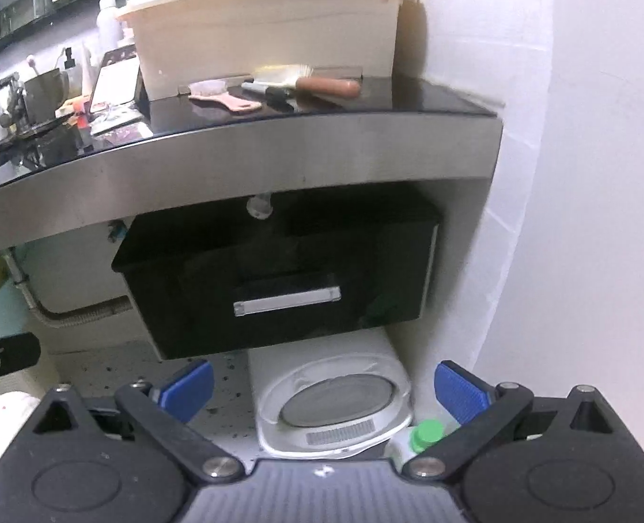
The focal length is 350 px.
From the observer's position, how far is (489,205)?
1.300ft

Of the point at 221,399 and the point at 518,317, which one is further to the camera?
the point at 221,399

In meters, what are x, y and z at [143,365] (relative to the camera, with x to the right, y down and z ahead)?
(-0.590, 0.336, 1.019)

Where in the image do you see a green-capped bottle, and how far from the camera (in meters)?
(426, 435), 0.531 meters

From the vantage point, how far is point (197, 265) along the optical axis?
453 mm

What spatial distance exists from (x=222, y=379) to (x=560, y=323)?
924 millimetres

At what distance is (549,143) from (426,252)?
27.7 centimetres

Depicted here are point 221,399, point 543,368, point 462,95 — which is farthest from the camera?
point 221,399

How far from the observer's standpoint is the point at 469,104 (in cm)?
36.5

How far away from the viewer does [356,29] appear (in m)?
0.438

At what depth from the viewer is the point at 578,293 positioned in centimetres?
26.6

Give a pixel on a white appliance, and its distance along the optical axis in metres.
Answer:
(331, 406), 0.668 metres

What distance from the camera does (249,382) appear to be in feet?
3.197

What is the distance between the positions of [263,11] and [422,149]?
301mm

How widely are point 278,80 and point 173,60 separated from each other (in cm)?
18.3

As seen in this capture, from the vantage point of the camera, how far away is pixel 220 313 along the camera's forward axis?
1.664 ft

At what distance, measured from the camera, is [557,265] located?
29.2 centimetres

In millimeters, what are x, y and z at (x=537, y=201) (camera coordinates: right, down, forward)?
(220, -65, 310)

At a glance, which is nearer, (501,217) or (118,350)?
(501,217)
